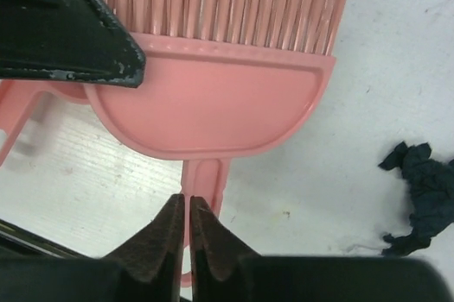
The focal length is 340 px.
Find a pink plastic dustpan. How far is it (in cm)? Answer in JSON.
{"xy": [211, 103], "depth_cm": 13.1}
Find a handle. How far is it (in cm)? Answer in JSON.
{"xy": [11, 104], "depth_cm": 25.2}
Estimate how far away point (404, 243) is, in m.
0.261
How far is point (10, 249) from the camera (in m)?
0.308
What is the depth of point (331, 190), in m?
0.273
